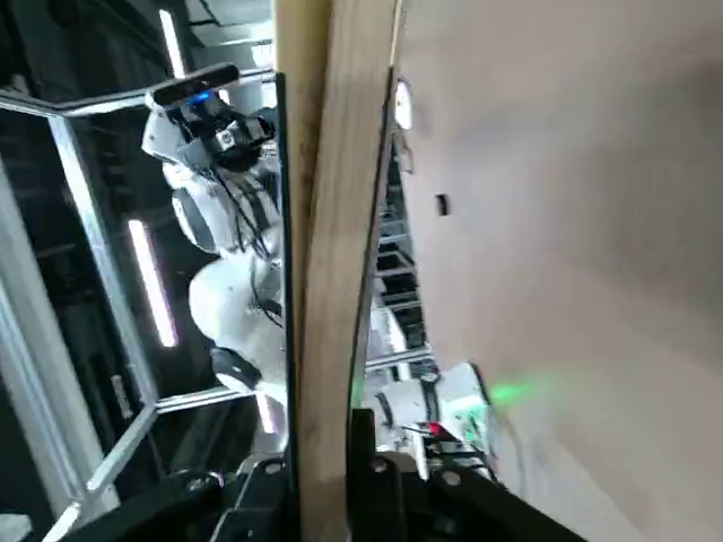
1. Is the spot at column 339, row 276 in excess of 4.9 inches from the lens?
a: No b: Yes
a: No
2. How far would I have to move to get from the spot at column 120, row 101 to the spot at column 339, row 276 in a straight line?
a: 150 inches b: 222 inches c: 68 inches d: 101 inches
c: 68 inches
3. Along the viewing direction, how far away is the spot at column 628, row 79?
a: 10 inches b: 16 inches c: 7 inches d: 24 inches
b: 16 inches
4. does the camera sit more than 78 inches from the spot at column 120, row 101
a: No b: Yes
a: No
5. Compare the depth of the spot at column 292, row 444 and the spot at column 589, row 260. Which is farther?
a: the spot at column 292, row 444 b: the spot at column 589, row 260
b: the spot at column 589, row 260
6. Compute the depth of the spot at column 658, row 190 in camera coordinates.
a: 8 inches b: 15 inches
b: 15 inches
